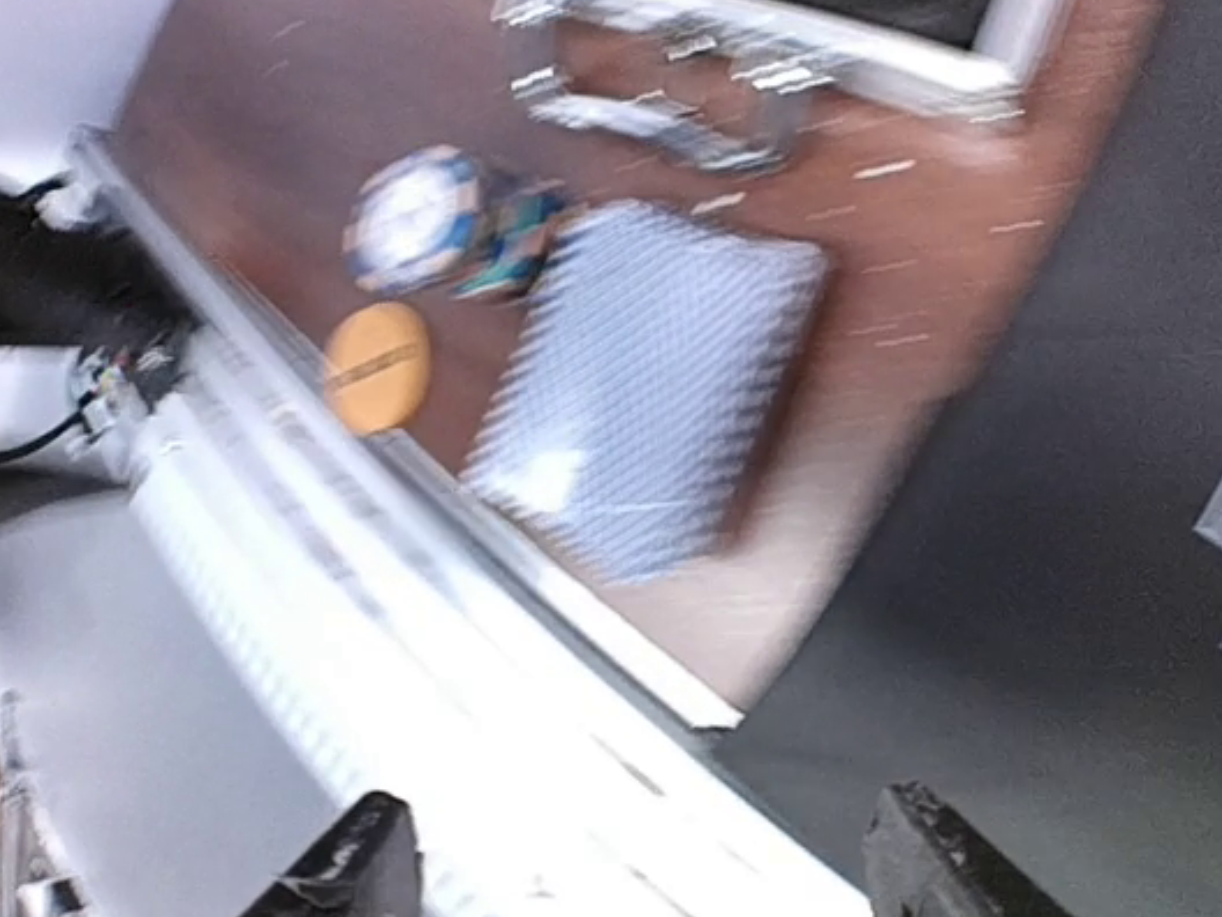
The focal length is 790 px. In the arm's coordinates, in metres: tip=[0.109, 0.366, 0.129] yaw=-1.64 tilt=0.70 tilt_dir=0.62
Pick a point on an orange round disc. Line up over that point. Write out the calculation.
Orange round disc: at (376, 385)
Going straight down, the gripper lands at: (846, 671)
Error right in the image ≈ -0.174 m
Error up in the image ≈ 0.089 m
Image right, in the arm's axes = (cos(yaw), sin(yaw)) = (cos(-1.64), sin(-1.64)) = (-0.069, -0.998)
Image up, in the arm's axes = (-sin(yaw), cos(yaw)) = (0.998, -0.069)
Move = error right × image right + error up × image up = -0.174 × (-0.069, -0.998) + 0.089 × (0.998, -0.069) = (0.101, 0.168) m
New position = tip + move = (0.109, 0.366) + (0.101, 0.168) = (0.210, 0.534) m
Distance to move = √(0.101² + 0.168²) = 0.196 m
Lined up before moving (within 0.02 m)? 0.196 ≥ 0.02, so no
